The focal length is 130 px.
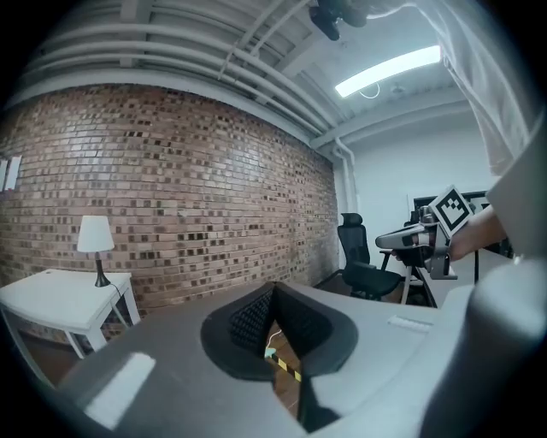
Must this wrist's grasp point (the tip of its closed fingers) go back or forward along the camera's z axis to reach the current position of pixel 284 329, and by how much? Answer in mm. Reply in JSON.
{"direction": "back", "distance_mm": 26}

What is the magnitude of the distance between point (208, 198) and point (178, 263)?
0.559 meters

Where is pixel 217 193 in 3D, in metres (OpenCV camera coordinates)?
(-0.465, -0.210, 1.030)

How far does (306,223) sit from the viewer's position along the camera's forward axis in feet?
5.808

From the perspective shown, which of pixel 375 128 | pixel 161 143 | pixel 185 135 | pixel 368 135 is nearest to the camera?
pixel 161 143

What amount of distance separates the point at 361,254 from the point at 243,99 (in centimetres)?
236.1

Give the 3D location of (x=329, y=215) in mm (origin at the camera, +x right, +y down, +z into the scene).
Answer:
(1035, -63, 2236)

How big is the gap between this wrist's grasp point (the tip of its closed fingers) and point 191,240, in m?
0.998

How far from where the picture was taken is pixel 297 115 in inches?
58.43

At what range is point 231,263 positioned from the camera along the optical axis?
106.7 centimetres

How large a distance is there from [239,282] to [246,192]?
2.781 ft

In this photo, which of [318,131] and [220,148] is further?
[318,131]

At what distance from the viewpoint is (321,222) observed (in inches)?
80.26

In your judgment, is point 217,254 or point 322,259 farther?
point 322,259

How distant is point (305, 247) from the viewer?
68.00 inches

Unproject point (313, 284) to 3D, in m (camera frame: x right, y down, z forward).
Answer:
(0.621, 1.010, 1.803)

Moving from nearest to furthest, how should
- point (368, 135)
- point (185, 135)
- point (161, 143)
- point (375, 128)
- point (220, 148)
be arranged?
point (161, 143)
point (185, 135)
point (220, 148)
point (375, 128)
point (368, 135)

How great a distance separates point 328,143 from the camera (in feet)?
6.475

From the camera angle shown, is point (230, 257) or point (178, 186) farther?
point (230, 257)

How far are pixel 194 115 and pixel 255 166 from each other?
783 millimetres

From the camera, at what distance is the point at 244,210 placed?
3.874 feet

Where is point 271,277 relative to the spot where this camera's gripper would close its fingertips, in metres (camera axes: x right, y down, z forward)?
(-0.022, 0.588, 1.217)

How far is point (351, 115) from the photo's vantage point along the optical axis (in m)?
1.782

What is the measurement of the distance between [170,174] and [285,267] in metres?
1.450

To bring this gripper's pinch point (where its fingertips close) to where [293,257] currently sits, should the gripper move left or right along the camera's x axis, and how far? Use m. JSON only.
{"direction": "right", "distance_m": 0.254}

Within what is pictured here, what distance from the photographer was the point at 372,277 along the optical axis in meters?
0.959

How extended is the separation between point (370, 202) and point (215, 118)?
8.273 feet
